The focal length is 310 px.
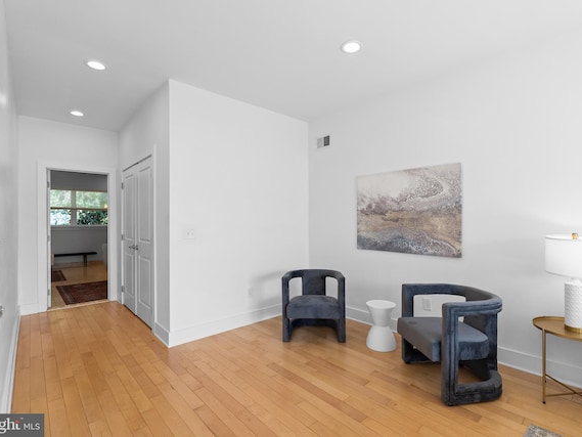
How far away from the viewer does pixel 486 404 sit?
2113 millimetres

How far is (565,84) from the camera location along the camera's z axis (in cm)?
234

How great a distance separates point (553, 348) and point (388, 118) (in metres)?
2.65

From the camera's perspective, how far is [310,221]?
4.50 m

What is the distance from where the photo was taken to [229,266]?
3674 mm

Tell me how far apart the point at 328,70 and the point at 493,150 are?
1.70 m

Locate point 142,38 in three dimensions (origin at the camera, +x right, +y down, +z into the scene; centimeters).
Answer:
(-118, -144, 250)

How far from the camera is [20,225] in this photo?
14.0ft

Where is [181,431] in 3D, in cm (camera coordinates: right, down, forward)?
(-67, 131, 192)

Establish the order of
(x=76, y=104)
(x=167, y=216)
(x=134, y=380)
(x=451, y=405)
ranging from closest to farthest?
1. (x=451, y=405)
2. (x=134, y=380)
3. (x=167, y=216)
4. (x=76, y=104)

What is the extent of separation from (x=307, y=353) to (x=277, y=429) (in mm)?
1086

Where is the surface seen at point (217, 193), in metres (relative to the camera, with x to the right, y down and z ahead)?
(-0.84, -0.28, 3.57)

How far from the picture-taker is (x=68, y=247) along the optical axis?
853cm

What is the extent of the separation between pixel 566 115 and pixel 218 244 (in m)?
3.41

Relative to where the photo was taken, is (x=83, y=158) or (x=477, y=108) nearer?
(x=477, y=108)

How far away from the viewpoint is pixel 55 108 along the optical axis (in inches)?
158

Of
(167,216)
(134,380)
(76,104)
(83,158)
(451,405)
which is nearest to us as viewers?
(451,405)

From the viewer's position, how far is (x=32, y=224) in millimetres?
4357

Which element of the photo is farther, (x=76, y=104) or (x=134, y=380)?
(x=76, y=104)

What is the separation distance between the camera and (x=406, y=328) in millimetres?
2548

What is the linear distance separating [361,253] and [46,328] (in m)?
3.88

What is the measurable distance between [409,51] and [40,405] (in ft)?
12.9
